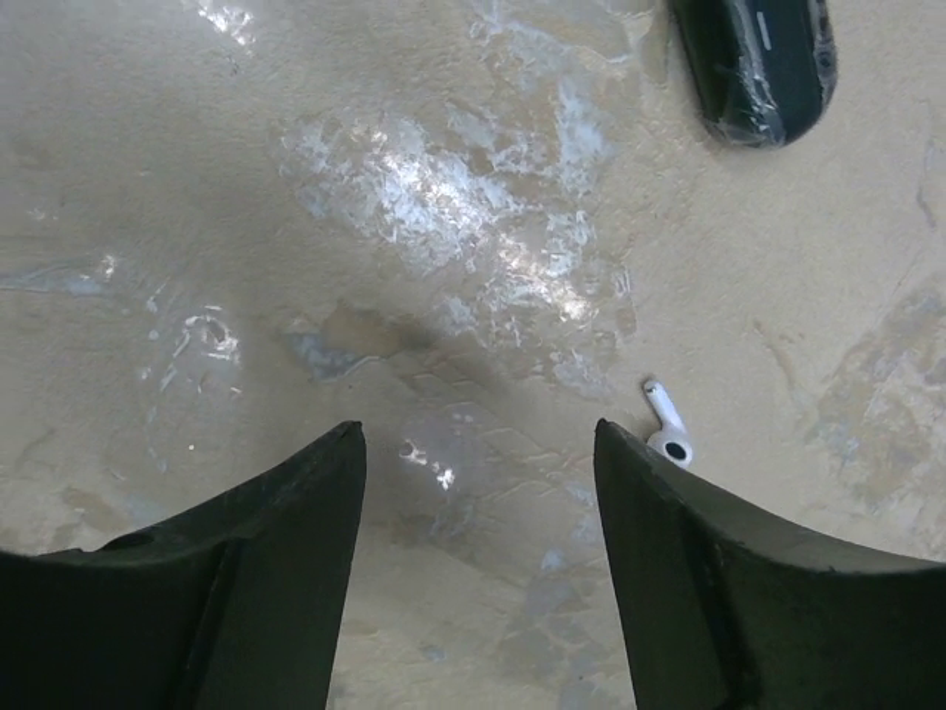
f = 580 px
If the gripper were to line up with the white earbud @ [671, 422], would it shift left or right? right
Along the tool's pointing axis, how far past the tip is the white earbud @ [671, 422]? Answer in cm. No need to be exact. about 4 cm
